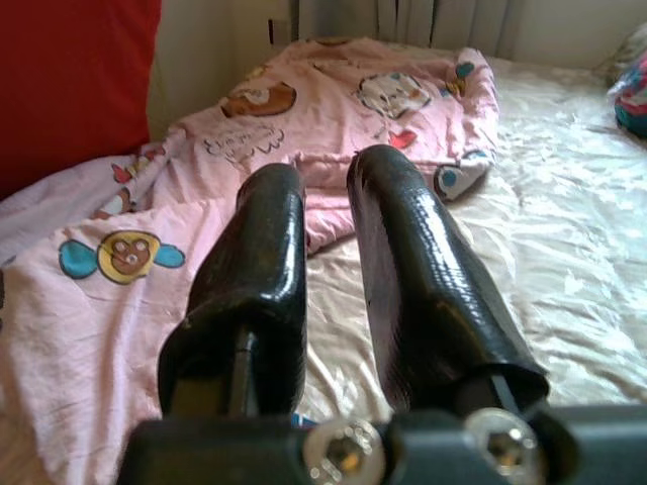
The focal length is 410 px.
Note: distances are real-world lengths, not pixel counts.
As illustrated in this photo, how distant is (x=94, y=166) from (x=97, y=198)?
0.079 metres

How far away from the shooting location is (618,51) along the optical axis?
104.7 centimetres

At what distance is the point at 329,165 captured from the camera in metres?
0.665

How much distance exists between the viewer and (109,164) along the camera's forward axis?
2.275 ft

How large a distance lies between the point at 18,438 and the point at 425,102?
2.960ft

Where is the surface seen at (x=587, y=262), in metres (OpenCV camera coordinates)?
(0.403, 0.034, 0.601)

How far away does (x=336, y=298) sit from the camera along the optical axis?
0.530 metres

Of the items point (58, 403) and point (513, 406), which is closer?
point (513, 406)

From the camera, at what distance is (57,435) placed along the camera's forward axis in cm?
35.5

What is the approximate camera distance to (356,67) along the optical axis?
3.521ft

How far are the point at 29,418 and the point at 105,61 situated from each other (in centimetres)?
48.4

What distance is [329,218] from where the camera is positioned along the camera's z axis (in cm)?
60.8

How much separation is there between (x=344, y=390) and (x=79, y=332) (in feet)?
0.920

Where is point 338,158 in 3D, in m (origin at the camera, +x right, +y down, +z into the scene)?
(0.030, -0.135, 0.671)

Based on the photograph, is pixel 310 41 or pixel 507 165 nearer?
pixel 507 165

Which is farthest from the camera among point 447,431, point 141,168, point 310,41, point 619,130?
point 310,41

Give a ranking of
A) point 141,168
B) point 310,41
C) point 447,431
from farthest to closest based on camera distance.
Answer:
point 310,41, point 141,168, point 447,431

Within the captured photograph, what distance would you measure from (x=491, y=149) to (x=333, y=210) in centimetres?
36.2

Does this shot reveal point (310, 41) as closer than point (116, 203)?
No

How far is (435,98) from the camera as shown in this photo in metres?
0.950

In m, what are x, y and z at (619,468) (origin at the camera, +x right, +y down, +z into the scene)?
(0.038, 0.029, 0.052)

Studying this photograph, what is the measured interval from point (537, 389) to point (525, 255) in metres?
0.604

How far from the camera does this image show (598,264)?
1.961 feet
